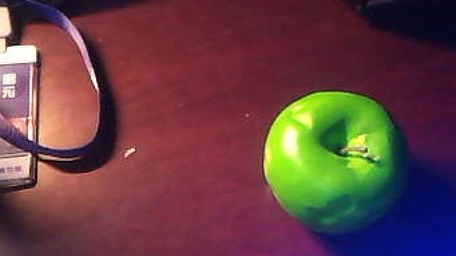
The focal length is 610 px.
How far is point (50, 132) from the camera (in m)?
0.409
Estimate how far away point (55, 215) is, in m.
0.382
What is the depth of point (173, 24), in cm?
44.9
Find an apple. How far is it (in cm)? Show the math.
Position in the image: (334, 145)
Endpoints: (264, 162), (407, 162)
Span in the image = 407 - 264 = 143 px
True span ≈ 7.7 cm
Distance from the camera = focal length * true span / span in the image = 610 * 7.7 / 143 = 32.8 cm
